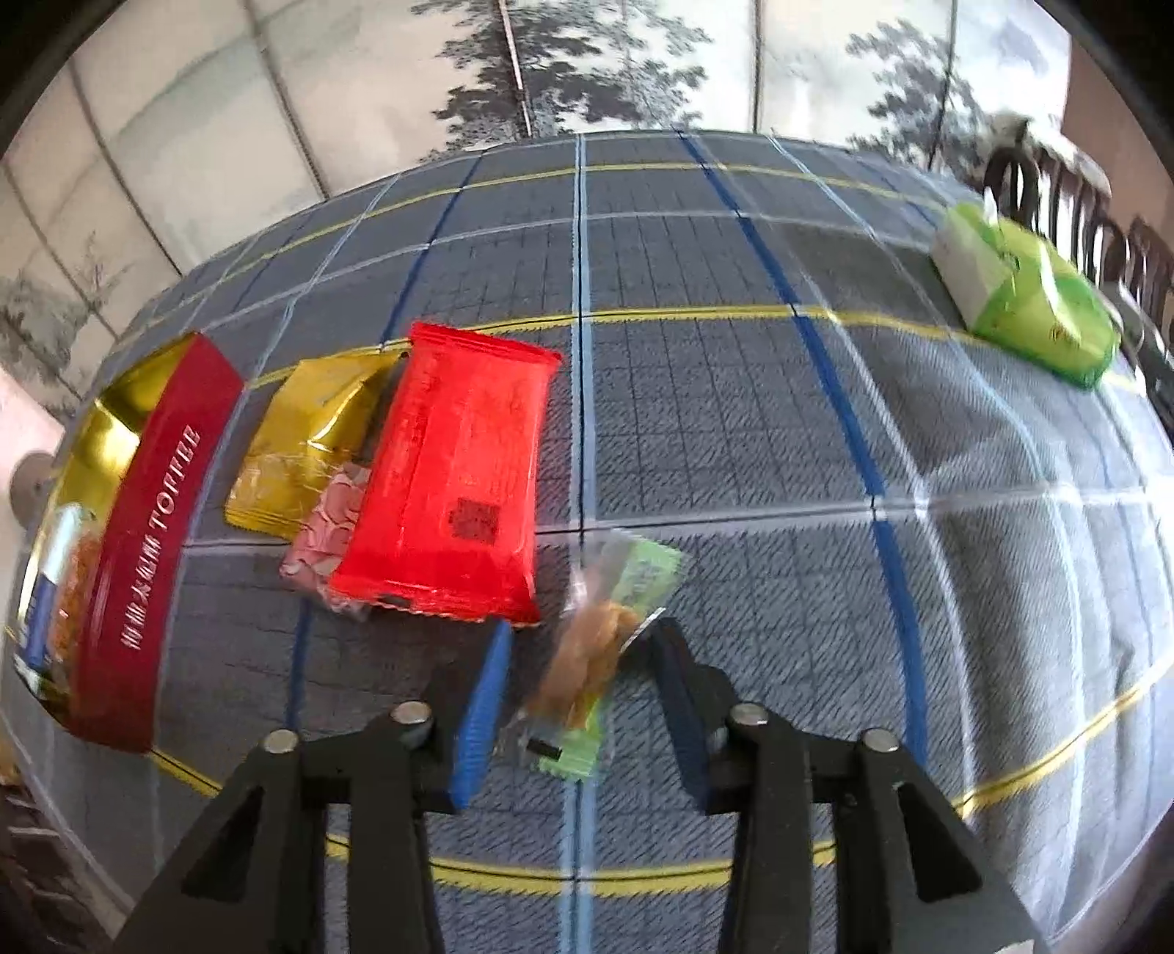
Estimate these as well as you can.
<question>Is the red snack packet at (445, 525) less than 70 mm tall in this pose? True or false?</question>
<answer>True.</answer>
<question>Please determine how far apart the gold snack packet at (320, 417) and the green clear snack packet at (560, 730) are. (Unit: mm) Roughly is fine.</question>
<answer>149</answer>
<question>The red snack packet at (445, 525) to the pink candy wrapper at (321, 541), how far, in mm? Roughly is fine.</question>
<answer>45</answer>
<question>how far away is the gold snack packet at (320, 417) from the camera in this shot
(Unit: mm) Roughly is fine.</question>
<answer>161</answer>
